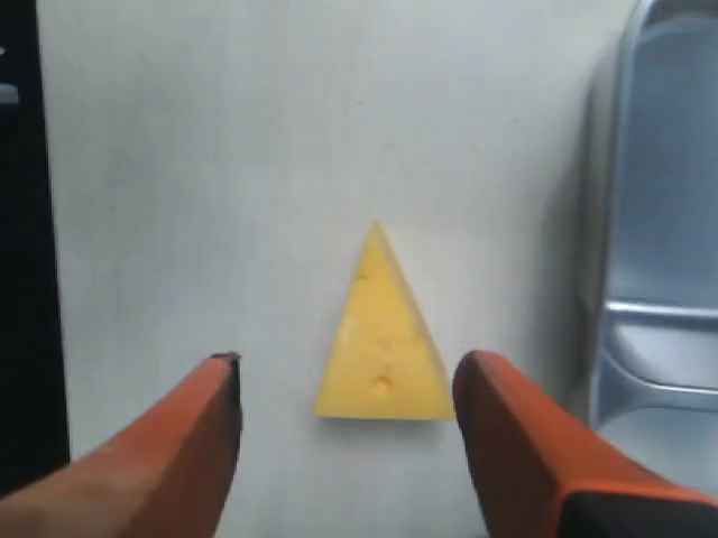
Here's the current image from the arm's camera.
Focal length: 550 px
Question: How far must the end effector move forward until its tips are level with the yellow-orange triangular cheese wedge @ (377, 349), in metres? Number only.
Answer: 0.07

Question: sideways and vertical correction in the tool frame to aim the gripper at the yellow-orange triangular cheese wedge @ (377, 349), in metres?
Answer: right by 0.01, then down by 0.03

